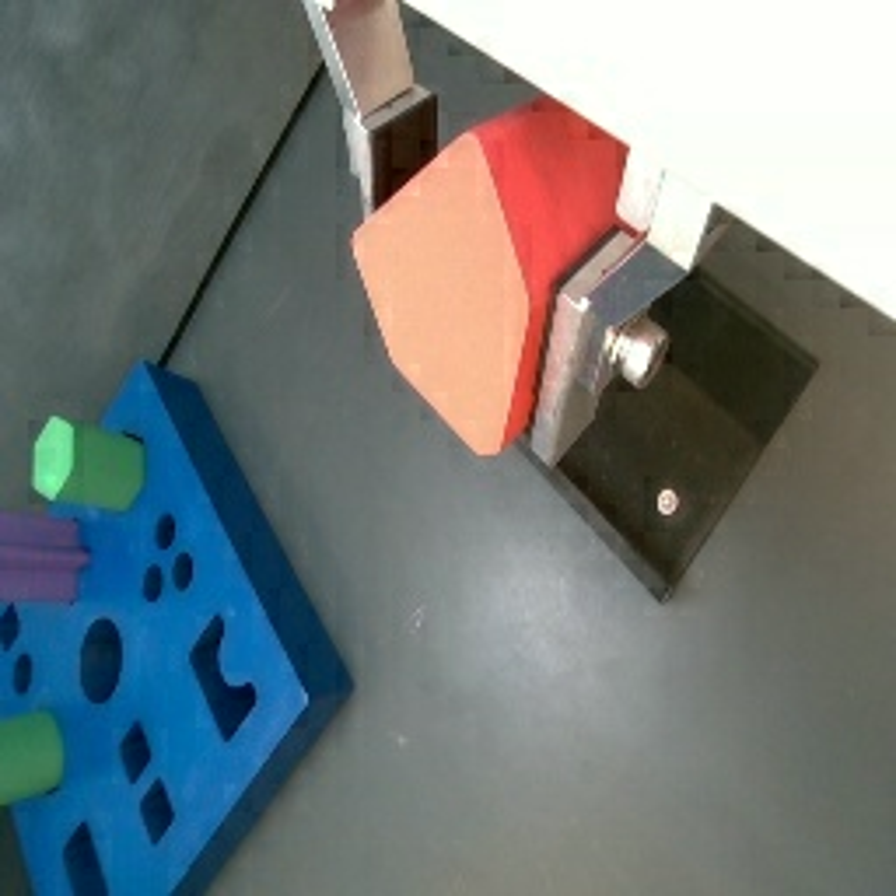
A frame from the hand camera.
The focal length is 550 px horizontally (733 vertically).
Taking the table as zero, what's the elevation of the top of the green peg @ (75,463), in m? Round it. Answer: 0.10
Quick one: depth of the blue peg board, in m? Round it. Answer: 0.34
